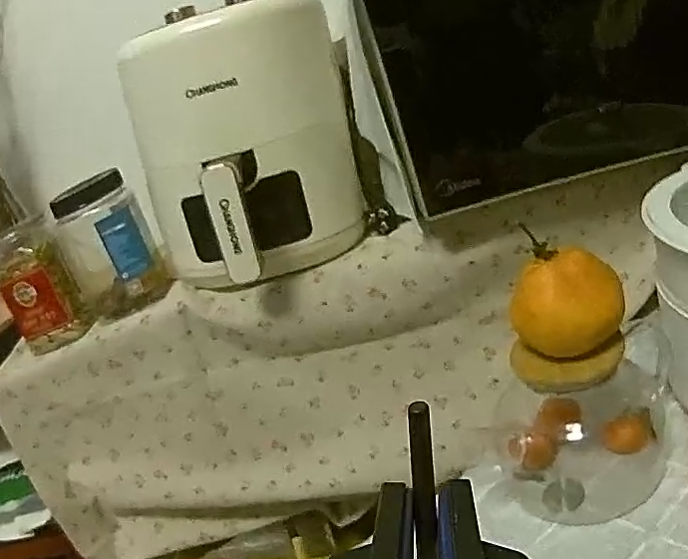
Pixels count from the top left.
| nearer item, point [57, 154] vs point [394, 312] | Point [394, 312]. |
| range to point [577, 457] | 40 cm. |
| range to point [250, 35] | 56 cm. |
